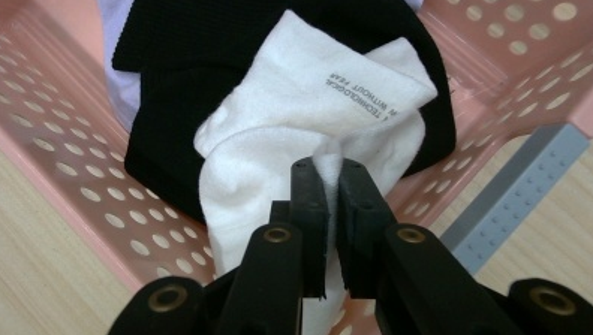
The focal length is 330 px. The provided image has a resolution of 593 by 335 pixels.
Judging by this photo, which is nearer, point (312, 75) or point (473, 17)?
point (312, 75)

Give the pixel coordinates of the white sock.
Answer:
[295,126]

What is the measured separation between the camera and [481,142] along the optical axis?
0.509 ft

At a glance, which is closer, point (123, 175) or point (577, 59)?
point (577, 59)

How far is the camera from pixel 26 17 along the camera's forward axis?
0.214 metres

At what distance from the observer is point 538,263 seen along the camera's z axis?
0.181 metres

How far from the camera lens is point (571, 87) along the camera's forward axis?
121 mm

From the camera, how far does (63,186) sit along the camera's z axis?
0.398ft

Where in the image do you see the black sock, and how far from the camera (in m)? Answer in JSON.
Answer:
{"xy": [175, 53], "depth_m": 0.185}

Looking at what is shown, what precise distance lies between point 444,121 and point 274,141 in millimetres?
103

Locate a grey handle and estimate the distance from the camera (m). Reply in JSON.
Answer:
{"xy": [505, 199], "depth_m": 0.106}

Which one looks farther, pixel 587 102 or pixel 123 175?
pixel 123 175

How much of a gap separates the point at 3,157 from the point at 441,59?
273 mm

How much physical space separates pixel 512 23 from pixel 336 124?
0.112 m

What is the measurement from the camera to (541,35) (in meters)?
0.157

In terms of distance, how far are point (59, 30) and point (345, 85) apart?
0.653ft

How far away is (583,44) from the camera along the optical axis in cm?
14.0

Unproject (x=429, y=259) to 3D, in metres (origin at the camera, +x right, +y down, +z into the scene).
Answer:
(0.026, 0.018, 0.063)

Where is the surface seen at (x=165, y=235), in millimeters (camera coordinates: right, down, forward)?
(-60, 31, 149)

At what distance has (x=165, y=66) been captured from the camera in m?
0.182
